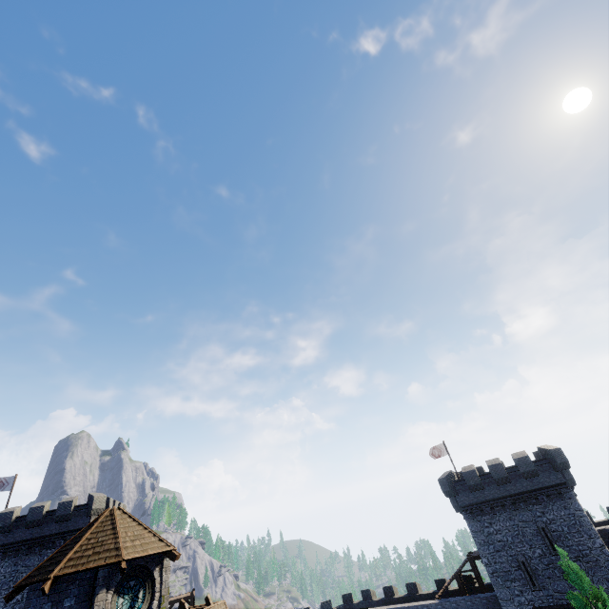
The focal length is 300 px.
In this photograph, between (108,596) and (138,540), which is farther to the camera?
(138,540)

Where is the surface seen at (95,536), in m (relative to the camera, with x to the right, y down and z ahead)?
(-9.43, 10.46, 13.75)

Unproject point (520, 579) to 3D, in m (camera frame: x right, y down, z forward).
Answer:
(19.25, 24.41, 27.08)

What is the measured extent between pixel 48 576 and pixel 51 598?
826 mm

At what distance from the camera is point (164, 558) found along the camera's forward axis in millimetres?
14430

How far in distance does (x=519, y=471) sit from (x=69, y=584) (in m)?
35.4

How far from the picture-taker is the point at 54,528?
31172 mm

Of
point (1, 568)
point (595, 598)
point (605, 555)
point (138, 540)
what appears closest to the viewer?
point (138, 540)

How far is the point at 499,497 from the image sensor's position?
29688 mm

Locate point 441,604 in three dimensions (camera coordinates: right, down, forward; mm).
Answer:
(14021, 30826, 31266)

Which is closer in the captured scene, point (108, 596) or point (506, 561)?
point (108, 596)

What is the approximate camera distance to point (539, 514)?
2817cm

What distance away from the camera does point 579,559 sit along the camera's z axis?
25828 millimetres

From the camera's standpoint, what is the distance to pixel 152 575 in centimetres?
1383

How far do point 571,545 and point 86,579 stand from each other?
36246mm

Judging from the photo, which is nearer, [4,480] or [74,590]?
[74,590]

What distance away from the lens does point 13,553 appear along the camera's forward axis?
29828mm

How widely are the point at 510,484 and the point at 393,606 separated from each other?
19.1 m

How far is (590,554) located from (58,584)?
37.7m

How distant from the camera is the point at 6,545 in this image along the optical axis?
2977 centimetres

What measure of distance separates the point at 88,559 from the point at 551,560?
117 ft

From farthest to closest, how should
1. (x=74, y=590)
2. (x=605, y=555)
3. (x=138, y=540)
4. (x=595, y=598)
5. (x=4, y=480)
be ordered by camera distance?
(x=4, y=480) > (x=605, y=555) > (x=595, y=598) > (x=138, y=540) > (x=74, y=590)

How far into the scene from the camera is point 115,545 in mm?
13195
